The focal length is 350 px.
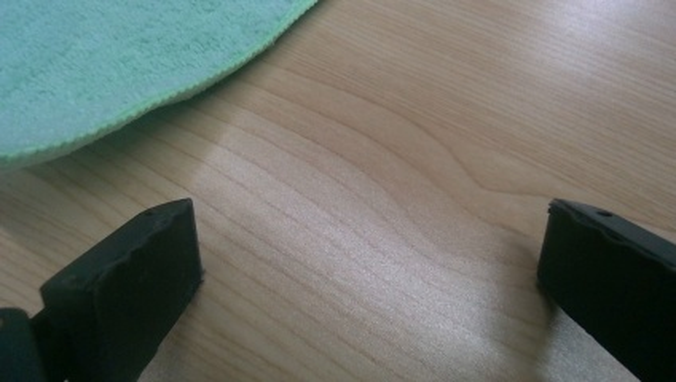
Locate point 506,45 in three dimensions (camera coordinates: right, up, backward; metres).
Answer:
(0.067, 0.058, -0.136)

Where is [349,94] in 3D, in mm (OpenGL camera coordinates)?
(5, 35, -125)

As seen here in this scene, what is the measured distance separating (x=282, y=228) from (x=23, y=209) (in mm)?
81

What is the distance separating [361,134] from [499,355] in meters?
0.076

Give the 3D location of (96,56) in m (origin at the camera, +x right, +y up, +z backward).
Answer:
(-0.092, 0.051, -0.131)

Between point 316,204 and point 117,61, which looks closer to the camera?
point 316,204

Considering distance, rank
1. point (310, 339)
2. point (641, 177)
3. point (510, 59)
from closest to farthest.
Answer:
point (310, 339) < point (641, 177) < point (510, 59)

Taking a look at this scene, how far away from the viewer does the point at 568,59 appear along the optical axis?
0.133 m

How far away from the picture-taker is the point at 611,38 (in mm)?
138

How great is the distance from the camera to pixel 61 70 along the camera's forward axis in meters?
0.127

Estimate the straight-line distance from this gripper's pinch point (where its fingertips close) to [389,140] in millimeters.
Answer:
25

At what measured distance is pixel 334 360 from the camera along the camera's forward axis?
8.8cm

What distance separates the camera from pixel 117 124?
0.324 feet

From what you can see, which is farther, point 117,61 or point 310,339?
point 117,61

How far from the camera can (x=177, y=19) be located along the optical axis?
0.139 m

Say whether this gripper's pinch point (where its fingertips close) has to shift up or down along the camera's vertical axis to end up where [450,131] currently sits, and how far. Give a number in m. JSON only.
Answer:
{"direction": "up", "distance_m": 0.027}

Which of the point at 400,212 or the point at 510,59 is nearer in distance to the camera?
the point at 400,212

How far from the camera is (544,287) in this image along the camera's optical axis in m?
0.095

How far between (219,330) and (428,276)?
2.30 inches

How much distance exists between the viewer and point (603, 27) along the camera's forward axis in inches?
5.54

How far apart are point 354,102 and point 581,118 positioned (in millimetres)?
80

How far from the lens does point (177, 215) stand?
74mm

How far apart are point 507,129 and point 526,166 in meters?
0.015

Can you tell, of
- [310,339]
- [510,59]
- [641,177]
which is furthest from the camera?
[510,59]

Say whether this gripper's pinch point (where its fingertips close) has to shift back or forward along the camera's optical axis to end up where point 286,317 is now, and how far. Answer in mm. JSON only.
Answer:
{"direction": "back", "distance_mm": 20}

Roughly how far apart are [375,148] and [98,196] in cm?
8.9

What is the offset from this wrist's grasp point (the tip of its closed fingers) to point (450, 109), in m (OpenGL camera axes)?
(0.031, 0.035, -0.010)
